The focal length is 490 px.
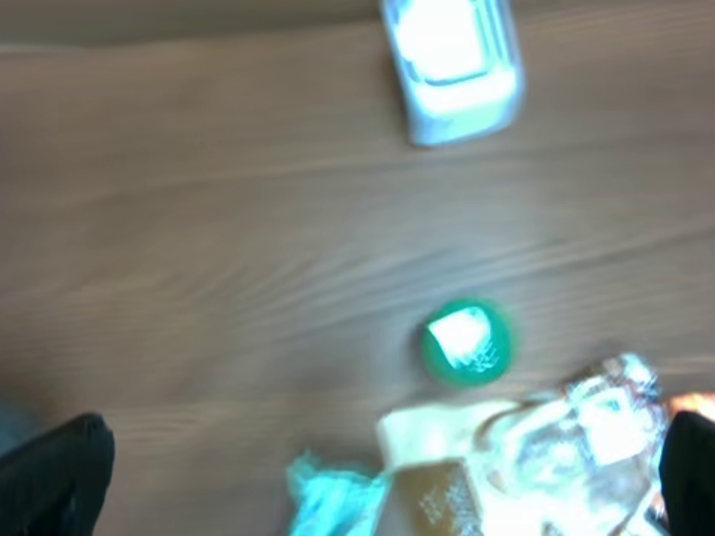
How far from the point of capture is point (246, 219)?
18.50 inches

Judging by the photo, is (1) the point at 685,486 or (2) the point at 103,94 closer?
(1) the point at 685,486

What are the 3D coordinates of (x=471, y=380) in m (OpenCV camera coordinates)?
(0.083, 0.082, 0.350)

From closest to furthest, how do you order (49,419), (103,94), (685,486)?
1. (685,486)
2. (49,419)
3. (103,94)

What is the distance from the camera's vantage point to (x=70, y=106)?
0.507m

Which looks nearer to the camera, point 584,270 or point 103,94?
point 584,270

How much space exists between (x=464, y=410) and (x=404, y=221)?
18.0cm

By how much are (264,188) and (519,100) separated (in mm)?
270

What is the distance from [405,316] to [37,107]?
0.438 m

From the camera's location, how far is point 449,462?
1.319ft

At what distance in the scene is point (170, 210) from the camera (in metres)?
0.476

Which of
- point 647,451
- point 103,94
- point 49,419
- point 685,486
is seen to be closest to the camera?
point 685,486

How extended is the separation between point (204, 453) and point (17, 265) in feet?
0.852

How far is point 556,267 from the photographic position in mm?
445

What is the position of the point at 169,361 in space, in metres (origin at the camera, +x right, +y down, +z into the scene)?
(-0.171, 0.085, 0.444)

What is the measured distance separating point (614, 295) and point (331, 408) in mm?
277

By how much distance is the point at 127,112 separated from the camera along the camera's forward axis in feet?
1.648

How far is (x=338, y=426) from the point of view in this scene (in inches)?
16.68

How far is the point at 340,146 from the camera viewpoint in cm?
48.2

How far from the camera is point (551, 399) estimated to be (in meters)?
0.407

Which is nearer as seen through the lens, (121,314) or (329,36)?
(121,314)

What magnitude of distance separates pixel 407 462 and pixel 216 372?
18.6 cm

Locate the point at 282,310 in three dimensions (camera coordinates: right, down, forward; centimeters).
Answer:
(-6.9, 3.9, 44.9)
